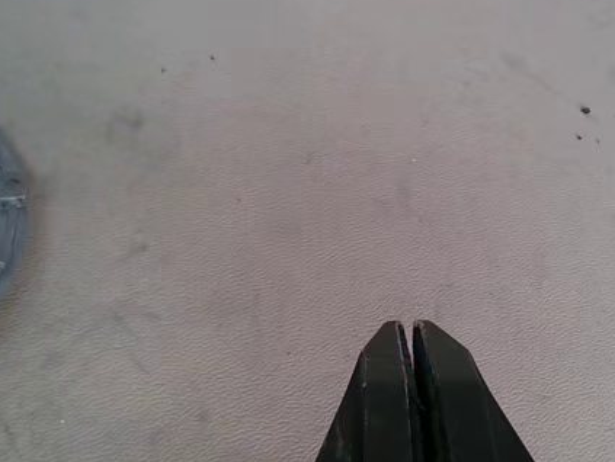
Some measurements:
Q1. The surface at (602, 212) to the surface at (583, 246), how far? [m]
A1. 0.016 m

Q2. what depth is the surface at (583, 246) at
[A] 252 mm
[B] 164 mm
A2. B

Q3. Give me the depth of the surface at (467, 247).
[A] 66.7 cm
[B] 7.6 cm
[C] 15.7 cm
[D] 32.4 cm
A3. C

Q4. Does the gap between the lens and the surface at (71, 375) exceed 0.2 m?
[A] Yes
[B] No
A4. B

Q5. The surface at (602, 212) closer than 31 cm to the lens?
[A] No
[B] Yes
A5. B

